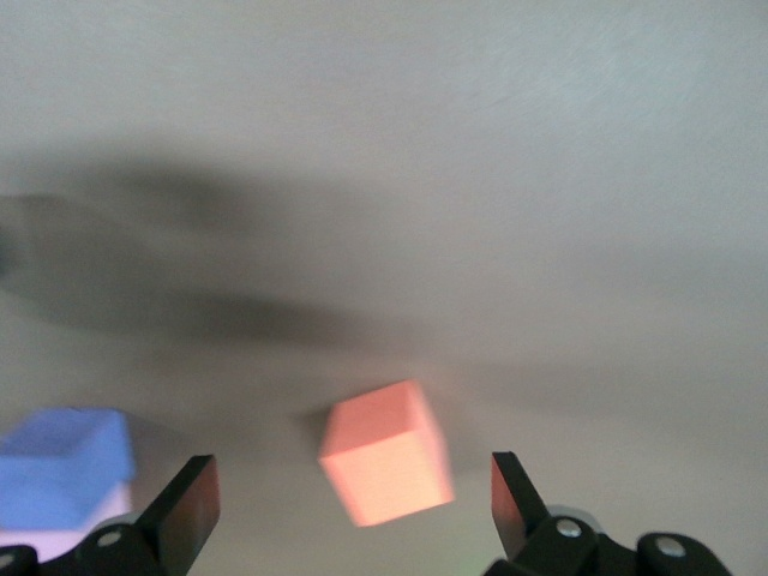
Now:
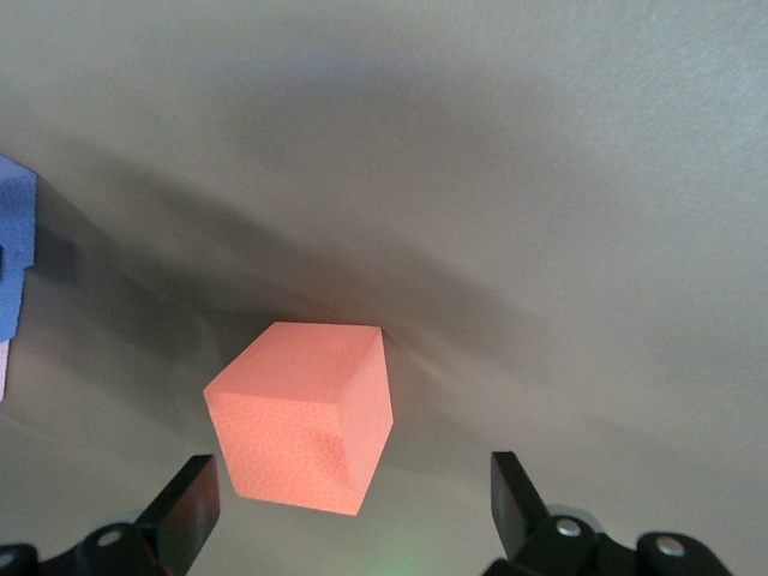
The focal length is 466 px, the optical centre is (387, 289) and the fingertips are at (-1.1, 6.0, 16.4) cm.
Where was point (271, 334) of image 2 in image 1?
[340, 410]
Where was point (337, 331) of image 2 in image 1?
[386, 391]
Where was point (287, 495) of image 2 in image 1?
[403, 507]
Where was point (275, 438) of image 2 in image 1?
[381, 471]
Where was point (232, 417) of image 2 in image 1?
[345, 469]
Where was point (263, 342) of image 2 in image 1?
[338, 417]
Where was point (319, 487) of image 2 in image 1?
[423, 492]
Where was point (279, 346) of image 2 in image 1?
[351, 414]
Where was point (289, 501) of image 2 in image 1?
[406, 511]
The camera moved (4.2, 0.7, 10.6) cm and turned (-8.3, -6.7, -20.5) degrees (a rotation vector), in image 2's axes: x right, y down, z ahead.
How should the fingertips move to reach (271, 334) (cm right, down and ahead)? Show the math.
Match in image 1: (340, 410)
Lens distortion: small
Corrected for the turn = (340, 410) rotated by (8.3, 6.7, 20.5) degrees = (368, 327)
Parallax in x = 368 - 271 = 97 px
Pixels from centre = 368 - 387 = -19 px
Depth = (focal length × move right - pixels from centre × move ahead) / parallax = (466 × 4.2 - (-19) × 10.6) / 97 = (1957.2 - (-201.4)) / 97 = 2158.6 / 97 = 22.3 cm
Right of the camera = (x - centre x) × depth / focal length = (271 - 387) × 22.3 / 466 = -5.6 cm
Down from the camera = (y - centre y) × depth / focal length = (334 - 289) × 22.3 / 466 = 2.2 cm
Offset = (right, down, depth) - fingertips = (-5.6, 2.2, 22.3) - (-1.1, 6.0, 16.4) = (-4.5, -3.8, 5.9) cm
Between the fingers? no
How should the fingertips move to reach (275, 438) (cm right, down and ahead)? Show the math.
Match in image 1: (381, 471)
Lens distortion: small
Corrected for the turn = (381, 471) rotated by (8.3, 6.7, 20.5) degrees = (385, 394)
Parallax in x = 385 - 275 = 110 px
Pixels from centre = 385 - 387 = -2 px
Depth = (focal length × move right - pixels from centre × move ahead) / parallax = (466 × 4.2 - (-2) × 10.6) / 110 = (1957.2 - (-21.2)) / 110 = 1978.4 / 110 = 18.0 cm
Right of the camera = (x - centre x) × depth / focal length = (275 - 387) × 18.0 / 466 = -4.3 cm
Down from the camera = (y - centre y) × depth / focal length = (438 - 289) × 18.0 / 466 = 5.8 cm
Offset = (right, down, depth) - fingertips = (-4.3, 5.8, 18.0) - (-1.1, 6.0, 16.4) = (-3.2, -0.2, 1.6) cm
Between the fingers? no
